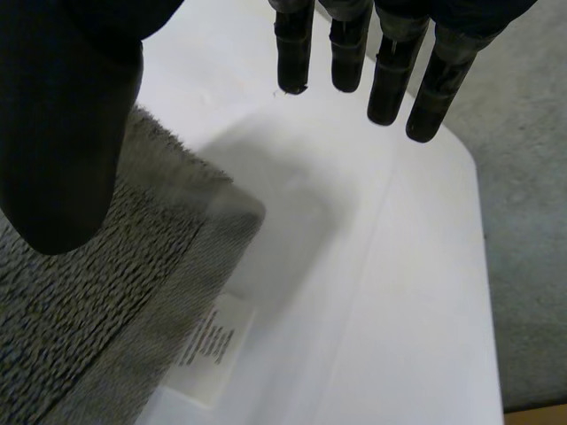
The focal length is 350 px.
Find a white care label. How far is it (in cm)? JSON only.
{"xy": [201, 371], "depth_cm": 13.4}
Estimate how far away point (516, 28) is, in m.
0.436
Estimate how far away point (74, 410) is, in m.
0.108
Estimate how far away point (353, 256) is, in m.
0.225
